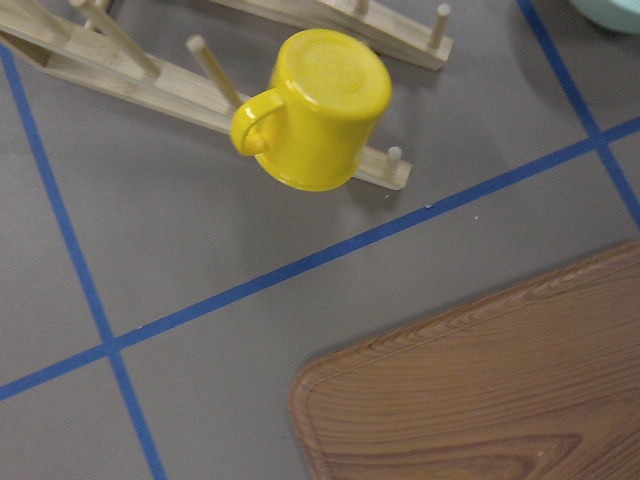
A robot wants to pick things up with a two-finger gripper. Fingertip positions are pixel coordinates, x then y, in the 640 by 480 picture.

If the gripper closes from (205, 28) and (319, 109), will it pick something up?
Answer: No

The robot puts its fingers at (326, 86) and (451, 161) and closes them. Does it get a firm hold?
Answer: No

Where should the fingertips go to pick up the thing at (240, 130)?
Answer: [[260, 71], [378, 155]]

